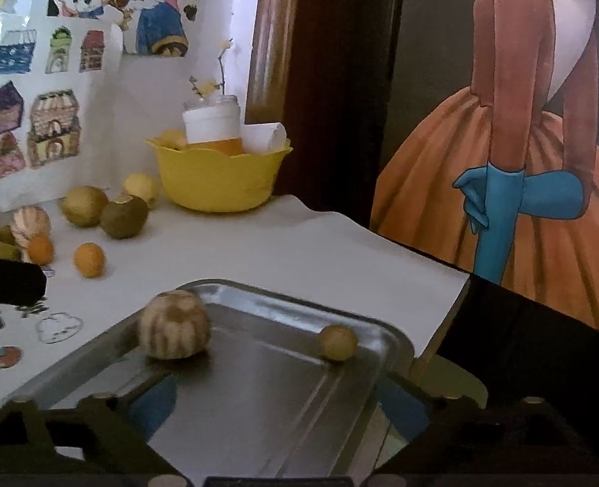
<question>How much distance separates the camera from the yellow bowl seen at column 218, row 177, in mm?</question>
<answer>Roughly 473 mm</answer>
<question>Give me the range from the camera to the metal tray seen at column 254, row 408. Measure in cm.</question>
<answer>Roughly 21.1 cm</answer>
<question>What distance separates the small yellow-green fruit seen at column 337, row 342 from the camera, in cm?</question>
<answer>Roughly 24.7 cm</answer>
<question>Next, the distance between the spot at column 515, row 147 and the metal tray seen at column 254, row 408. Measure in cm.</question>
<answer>Roughly 62.0 cm</answer>
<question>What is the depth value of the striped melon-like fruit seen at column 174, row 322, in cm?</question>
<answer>Roughly 23.0 cm</answer>
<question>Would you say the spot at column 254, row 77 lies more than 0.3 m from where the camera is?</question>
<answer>Yes</answer>
